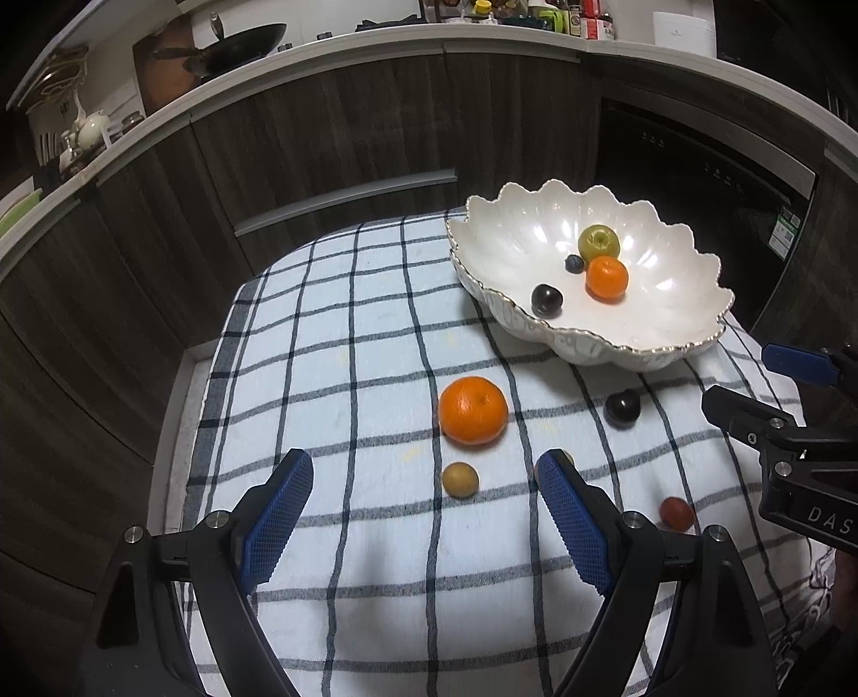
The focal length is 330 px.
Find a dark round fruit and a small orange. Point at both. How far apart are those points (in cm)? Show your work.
Dark round fruit: pixel (623, 405), depth ≈ 20.3 cm
Small orange: pixel (472, 405), depth ≈ 20.4 cm
Offset across the image ≈ 11.3 cm
Depth offset = 20.4 - 20.3 = 0.1 cm
Straight-line distance = √(offset across the image² + depth offset²) = √(11.3² + 0.1²) = 11.3 cm
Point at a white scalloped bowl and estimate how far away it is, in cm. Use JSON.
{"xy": [513, 243], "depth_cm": 34.9}
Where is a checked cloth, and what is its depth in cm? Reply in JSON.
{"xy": [400, 589], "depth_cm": 16.2}
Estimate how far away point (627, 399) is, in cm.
20.4
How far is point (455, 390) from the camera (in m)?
0.21
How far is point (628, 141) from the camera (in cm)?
53.7
